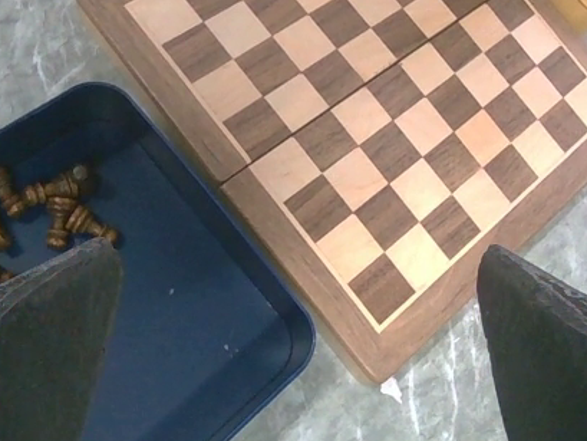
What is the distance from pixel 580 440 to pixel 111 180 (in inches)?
12.31

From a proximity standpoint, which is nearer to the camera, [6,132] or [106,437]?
[6,132]

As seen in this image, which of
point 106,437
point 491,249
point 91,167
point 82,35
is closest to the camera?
point 491,249

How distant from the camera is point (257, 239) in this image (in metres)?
0.356

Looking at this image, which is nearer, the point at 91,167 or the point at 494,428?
the point at 91,167

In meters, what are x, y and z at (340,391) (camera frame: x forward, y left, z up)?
(0.369, -0.028, -0.099)

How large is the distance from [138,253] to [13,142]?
8.8cm

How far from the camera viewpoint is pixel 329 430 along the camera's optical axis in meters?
0.362

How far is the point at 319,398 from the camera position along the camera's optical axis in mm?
366

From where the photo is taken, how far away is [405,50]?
0.405 metres

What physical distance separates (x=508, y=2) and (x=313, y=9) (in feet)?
0.498

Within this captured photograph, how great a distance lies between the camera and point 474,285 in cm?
37.8

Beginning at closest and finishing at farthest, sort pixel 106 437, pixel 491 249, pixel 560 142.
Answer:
1. pixel 491 249
2. pixel 106 437
3. pixel 560 142

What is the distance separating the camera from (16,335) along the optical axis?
0.338 feet

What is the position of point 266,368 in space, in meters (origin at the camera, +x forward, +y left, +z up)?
(0.358, 0.015, -0.083)

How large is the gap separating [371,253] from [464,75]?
14.5 centimetres

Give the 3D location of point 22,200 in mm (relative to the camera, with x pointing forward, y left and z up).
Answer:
(335, 144, 11)

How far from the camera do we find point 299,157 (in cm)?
36.9

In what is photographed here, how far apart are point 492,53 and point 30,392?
1.285ft

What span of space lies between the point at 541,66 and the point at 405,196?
0.153m

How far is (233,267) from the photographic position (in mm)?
365

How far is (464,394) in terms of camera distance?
387 millimetres

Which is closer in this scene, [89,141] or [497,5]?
[89,141]
